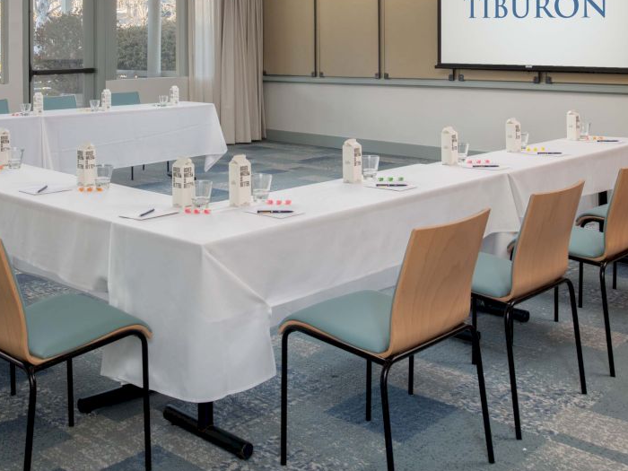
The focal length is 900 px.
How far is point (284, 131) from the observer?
40.2 feet

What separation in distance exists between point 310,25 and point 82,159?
829 centimetres

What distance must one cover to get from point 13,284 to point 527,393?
216cm

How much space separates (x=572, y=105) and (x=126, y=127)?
4540mm

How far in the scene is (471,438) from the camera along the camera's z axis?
3.29m

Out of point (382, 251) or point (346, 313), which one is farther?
point (382, 251)

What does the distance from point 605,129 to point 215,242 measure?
286 inches

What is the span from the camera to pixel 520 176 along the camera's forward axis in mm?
4620

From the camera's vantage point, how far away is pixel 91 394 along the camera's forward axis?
11.7ft

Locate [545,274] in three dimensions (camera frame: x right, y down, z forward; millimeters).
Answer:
(873, 147, 3543)

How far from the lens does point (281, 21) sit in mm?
12017

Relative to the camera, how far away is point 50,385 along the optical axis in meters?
3.63

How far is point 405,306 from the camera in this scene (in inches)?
108

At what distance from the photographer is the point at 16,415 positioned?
332cm

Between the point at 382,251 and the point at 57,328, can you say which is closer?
the point at 57,328

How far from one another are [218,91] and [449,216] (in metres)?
8.01

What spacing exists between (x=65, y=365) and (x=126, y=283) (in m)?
0.87

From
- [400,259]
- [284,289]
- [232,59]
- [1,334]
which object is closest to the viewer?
[1,334]

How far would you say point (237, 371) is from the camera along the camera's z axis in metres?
2.95

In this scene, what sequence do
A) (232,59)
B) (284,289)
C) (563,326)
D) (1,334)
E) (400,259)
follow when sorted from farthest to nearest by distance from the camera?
(232,59) → (563,326) → (400,259) → (284,289) → (1,334)

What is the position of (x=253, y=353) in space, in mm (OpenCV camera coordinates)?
(-203, 392, 3004)

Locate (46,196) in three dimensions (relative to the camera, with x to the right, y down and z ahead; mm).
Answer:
(-1104, -161, 3631)

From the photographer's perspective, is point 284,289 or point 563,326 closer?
point 284,289
